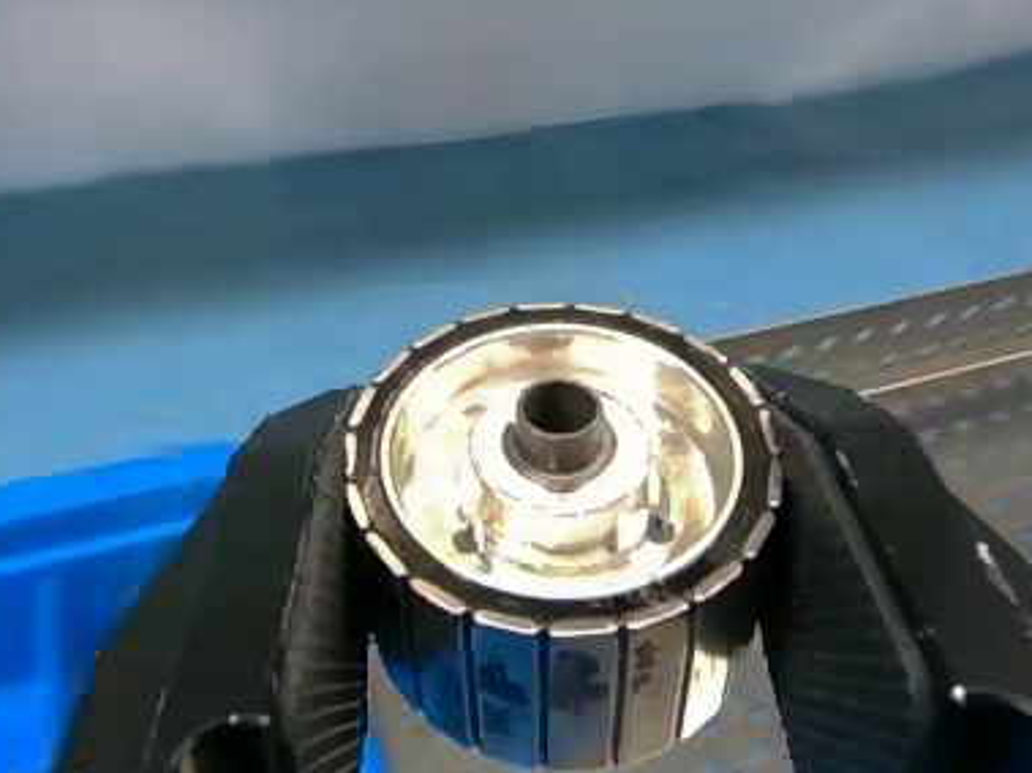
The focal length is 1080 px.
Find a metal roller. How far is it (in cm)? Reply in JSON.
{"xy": [567, 474], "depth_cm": 8.2}
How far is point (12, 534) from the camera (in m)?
0.298
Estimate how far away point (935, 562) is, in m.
0.065
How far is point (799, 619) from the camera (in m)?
0.076
